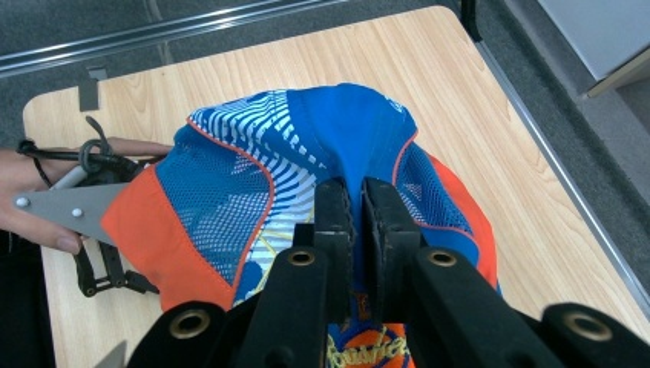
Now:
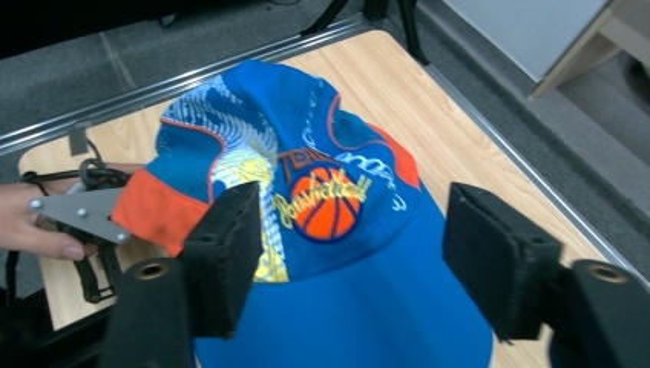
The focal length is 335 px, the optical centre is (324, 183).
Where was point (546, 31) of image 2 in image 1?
[626, 22]
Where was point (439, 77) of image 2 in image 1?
[488, 57]
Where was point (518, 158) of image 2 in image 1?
[555, 162]
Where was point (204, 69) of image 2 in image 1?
[237, 10]
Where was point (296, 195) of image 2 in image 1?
[350, 349]
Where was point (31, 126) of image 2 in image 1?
[50, 47]
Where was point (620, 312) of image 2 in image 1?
on the gripper
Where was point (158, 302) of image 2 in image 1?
on the gripper
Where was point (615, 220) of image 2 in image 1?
[643, 244]
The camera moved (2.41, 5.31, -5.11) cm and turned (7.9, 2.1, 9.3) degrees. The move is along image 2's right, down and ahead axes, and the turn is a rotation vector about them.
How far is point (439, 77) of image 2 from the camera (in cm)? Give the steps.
Same point in image 1: (488, 57)
Lens distortion: small
Corrected for the turn = (488, 57) rotated by (-7.9, -2.1, -9.3) degrees = (449, 87)
Shift in x = 449 - 439 = 10 px
Pixels from centre = 449 - 324 = 125 px
Depth = (focal length * move right - pixels from centre * move ahead) / shift = (335 * 2.41 - 125 * (-5.11)) / 10 = (807.35 - (-638.75)) / 10 = 1446.1 / 10 = 144.6 cm
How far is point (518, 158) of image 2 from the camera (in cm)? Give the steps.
Same point in image 1: (555, 162)
Lens distortion: small
Corrected for the turn = (555, 162) rotated by (-7.9, -2.1, -9.3) degrees = (533, 173)
Shift in x = 533 - 518 = 15 px
Pixels from centre = 533 - 324 = 209 px
Depth = (focal length * move right - pixels from centre * move ahead) / shift = (335 * 2.41 - 209 * (-5.11)) / 15 = (807.35 - (-1067.99)) / 15 = 1875.34 / 15 = 125.0 cm
